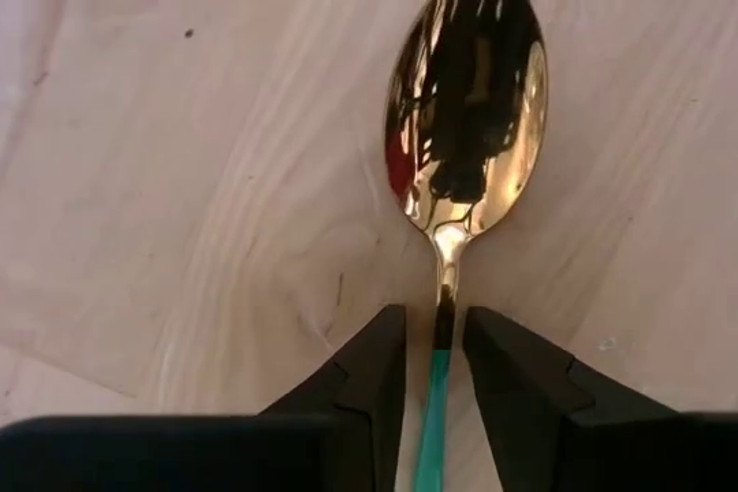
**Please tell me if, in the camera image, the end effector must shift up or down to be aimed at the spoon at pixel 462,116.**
Up.

